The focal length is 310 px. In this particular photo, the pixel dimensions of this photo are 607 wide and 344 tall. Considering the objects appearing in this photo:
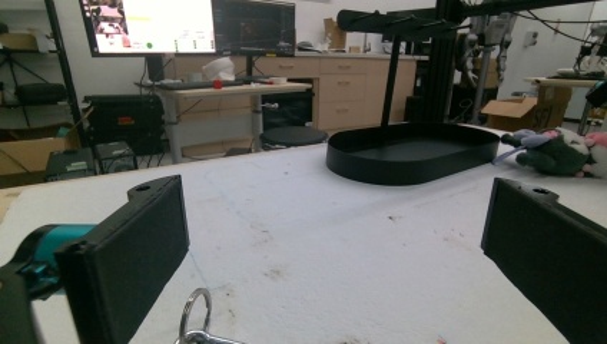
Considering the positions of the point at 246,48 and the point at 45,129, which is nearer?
the point at 246,48

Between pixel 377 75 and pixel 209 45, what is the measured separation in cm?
198.4

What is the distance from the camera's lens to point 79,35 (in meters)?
2.425

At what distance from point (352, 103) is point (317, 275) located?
3.109 metres

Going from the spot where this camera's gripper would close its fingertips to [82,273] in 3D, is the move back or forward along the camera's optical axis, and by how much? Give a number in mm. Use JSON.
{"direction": "back", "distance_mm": 59}

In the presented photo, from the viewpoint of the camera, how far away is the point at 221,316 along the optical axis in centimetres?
17.5

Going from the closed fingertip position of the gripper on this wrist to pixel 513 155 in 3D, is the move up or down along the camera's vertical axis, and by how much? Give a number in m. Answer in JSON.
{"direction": "up", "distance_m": 0.033}

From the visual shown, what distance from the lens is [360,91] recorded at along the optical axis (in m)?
3.166

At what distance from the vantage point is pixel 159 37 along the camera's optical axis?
1.532 m

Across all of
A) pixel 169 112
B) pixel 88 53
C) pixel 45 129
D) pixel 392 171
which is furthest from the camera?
pixel 88 53

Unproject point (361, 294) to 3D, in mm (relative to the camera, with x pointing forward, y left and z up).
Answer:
(193, -36, -76)

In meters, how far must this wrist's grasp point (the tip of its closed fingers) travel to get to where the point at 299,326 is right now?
0.095

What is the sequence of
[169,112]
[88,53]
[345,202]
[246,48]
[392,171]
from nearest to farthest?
[345,202] < [392,171] < [169,112] < [246,48] < [88,53]

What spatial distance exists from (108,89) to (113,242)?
3.120 metres

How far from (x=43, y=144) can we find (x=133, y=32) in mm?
1078

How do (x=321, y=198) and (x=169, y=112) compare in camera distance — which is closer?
(x=321, y=198)

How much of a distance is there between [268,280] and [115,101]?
2.531 m

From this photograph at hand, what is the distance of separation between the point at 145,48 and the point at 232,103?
86.8 centimetres

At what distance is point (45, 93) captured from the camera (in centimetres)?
226.1

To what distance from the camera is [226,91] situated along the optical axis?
145.9cm

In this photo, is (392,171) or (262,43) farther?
(262,43)

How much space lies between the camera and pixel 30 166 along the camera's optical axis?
1945 millimetres

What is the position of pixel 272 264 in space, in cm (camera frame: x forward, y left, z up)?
(21.9, 2.2, -6.5)

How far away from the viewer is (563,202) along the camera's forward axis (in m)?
0.323

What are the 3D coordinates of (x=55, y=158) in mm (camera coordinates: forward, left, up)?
(1391, 1124, 60)

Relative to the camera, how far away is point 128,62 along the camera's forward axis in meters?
2.625

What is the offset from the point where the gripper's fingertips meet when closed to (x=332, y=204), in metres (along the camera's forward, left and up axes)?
(0.200, -0.020, -0.025)
